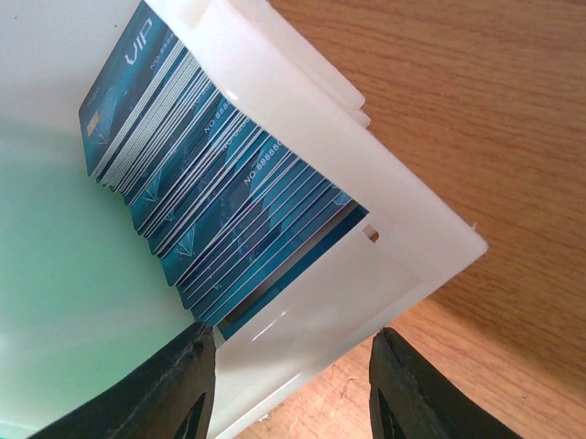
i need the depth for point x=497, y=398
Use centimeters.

10.1 cm.

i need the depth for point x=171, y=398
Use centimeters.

6.3 cm.

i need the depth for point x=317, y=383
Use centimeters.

12.9 cm.

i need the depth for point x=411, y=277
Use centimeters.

8.2 cm.

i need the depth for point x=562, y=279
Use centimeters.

9.3 cm.

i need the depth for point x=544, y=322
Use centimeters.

9.5 cm.

